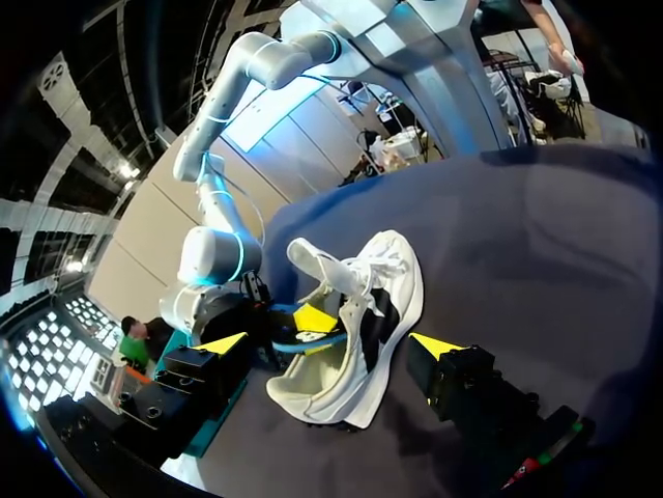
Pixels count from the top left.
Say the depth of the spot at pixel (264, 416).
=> It's roughly 30.3 centimeters from the lens.
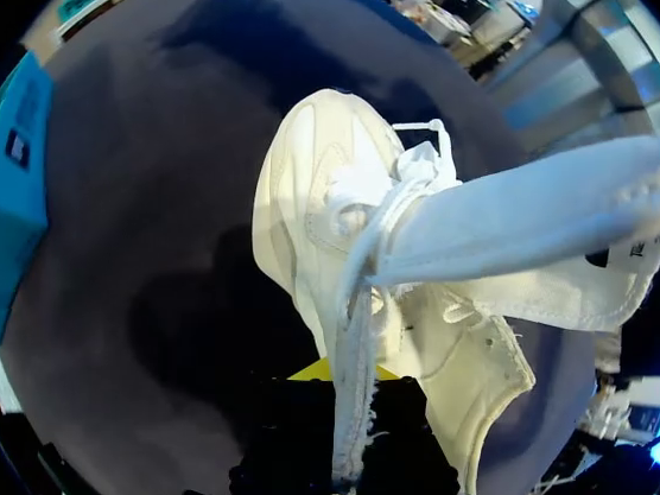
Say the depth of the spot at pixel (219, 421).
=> It's roughly 17.0 centimeters from the lens.
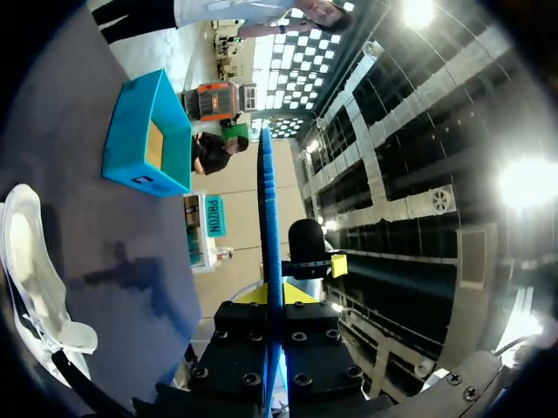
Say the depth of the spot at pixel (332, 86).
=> It's roughly 658.0 centimeters from the lens.
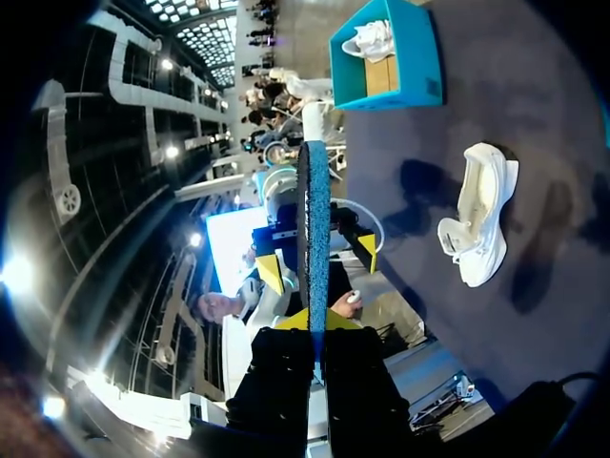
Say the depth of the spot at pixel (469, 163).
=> It's roughly 25.8 centimeters from the lens.
